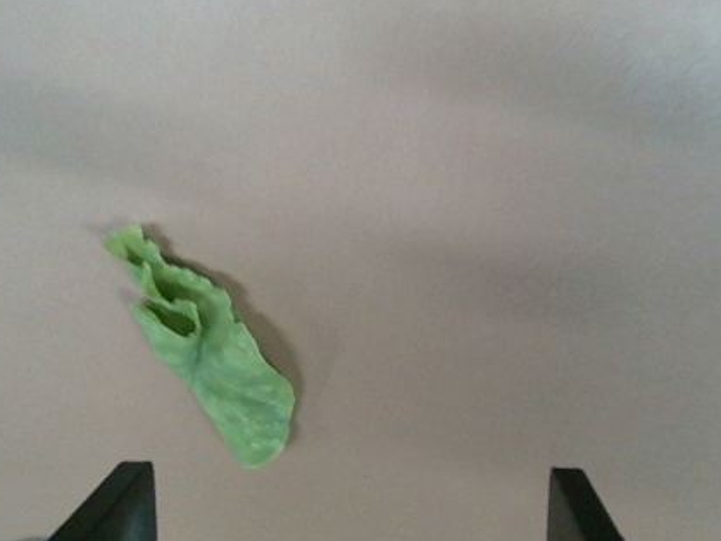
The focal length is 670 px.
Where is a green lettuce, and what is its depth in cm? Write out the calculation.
Position in the image: (188, 319)
Edge pixels: (125, 227), (280, 451)
Apparent size = sqrt((280 - 125)**2 + (451 - 227)**2) = 272 px
Real size ~ 15.5 cm
Distance from the camera = focal length * real size / apparent size = 670 * 15.5 / 272 = 38.2 cm
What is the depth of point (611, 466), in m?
0.41
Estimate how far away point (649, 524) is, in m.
0.42
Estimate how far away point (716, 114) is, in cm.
32.8
